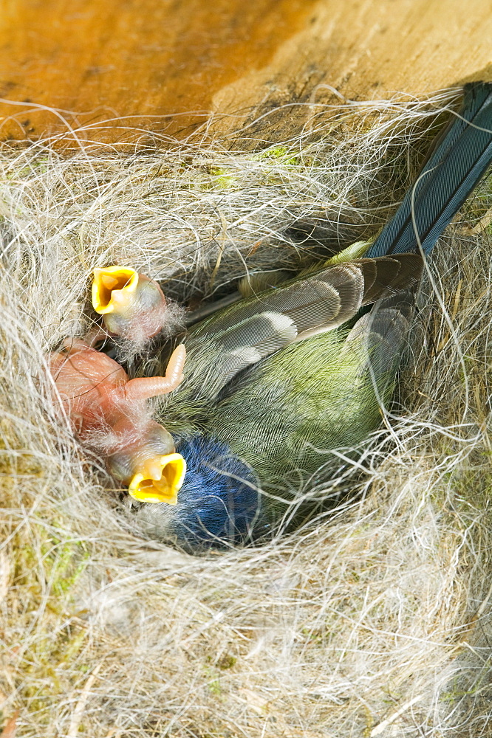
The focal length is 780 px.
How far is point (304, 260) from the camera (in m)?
0.181
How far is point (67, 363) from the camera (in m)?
0.158
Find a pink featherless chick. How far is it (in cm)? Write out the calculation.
Position in the image: (122, 418)
Edges: (67, 342), (175, 502)
Apparent size = sqrt((175 - 67)^2 + (502 - 342)^2) = 193 px
Real size ≈ 3.9 cm
Depth = focal length * real size / apparent size = 780 * 3.9 / 193 = 15.8 cm
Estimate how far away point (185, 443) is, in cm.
16.3
